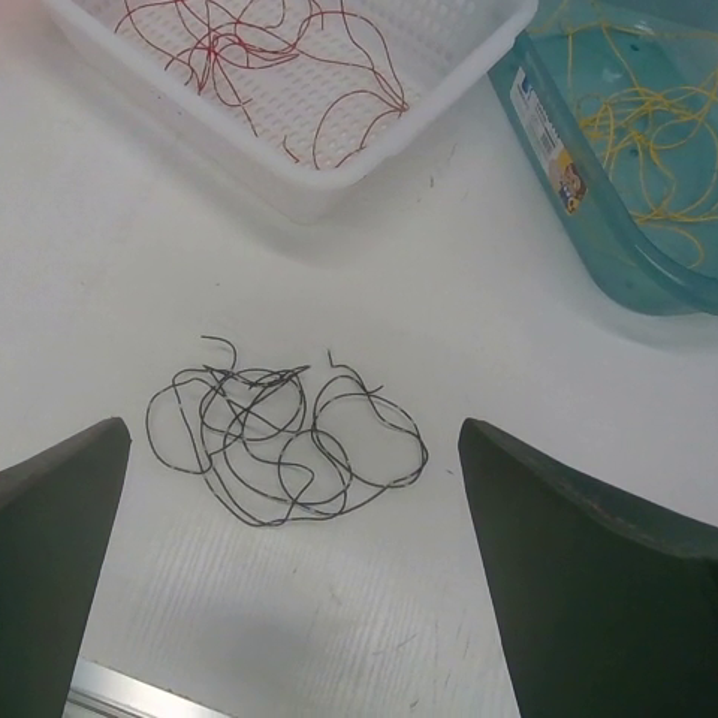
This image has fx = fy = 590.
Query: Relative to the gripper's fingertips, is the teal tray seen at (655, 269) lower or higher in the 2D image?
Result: Higher
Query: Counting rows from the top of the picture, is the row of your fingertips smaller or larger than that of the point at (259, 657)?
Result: Smaller
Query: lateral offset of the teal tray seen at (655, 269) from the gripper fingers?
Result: 235 millimeters to the right
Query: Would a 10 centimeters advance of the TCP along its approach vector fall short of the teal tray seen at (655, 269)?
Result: Yes
